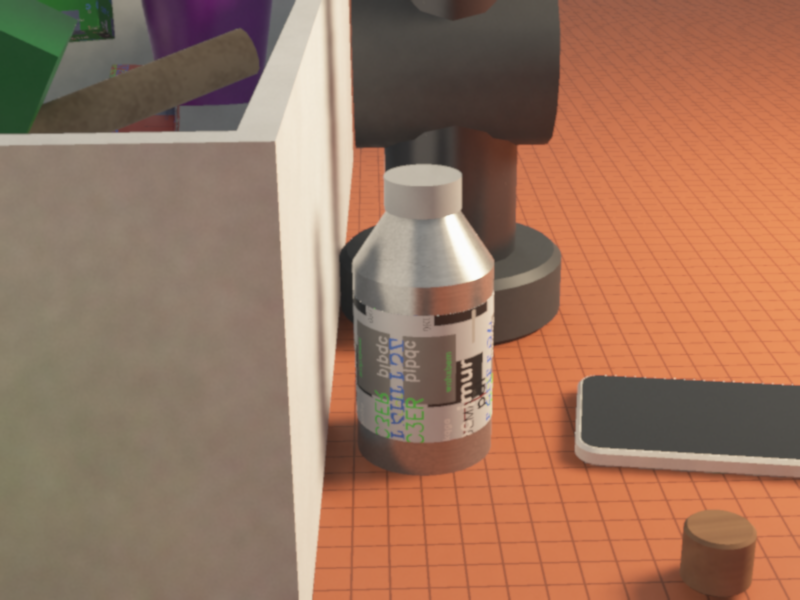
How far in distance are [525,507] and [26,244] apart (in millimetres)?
227

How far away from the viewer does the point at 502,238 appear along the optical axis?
621mm

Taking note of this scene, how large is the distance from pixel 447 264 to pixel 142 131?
326 millimetres

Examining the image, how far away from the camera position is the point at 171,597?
0.366m

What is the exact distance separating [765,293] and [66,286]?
1.466 ft

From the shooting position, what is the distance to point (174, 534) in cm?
35.8

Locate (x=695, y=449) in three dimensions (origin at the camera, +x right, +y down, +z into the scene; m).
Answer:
(0.118, 0.060, 0.496)

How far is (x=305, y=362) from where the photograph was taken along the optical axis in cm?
40.8

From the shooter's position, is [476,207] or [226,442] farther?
[476,207]

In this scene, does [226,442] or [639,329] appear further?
[639,329]

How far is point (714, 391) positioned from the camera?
544 mm

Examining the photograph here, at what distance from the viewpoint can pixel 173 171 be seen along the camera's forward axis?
31.8 cm

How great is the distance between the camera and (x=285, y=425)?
34.5cm

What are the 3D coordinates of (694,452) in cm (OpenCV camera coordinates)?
(11.7, 6.1, 49.4)

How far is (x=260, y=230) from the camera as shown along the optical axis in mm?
324

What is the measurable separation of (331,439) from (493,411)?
2.92 inches
